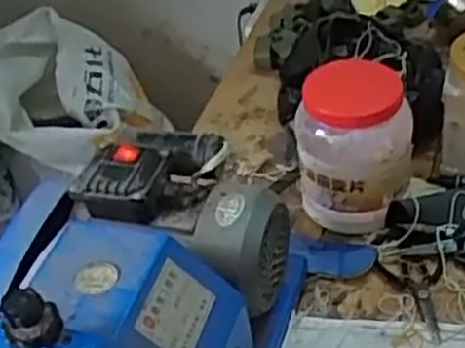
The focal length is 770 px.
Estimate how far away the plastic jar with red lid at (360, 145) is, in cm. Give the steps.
Edge pixels: (352, 58), (352, 234)
Actual size ≈ 21.5 cm
Size in pixels = 234 - 58 = 176 px
Distance = focal length × actual size / size in pixels = 770 × 21.5 / 176 = 94.1 cm
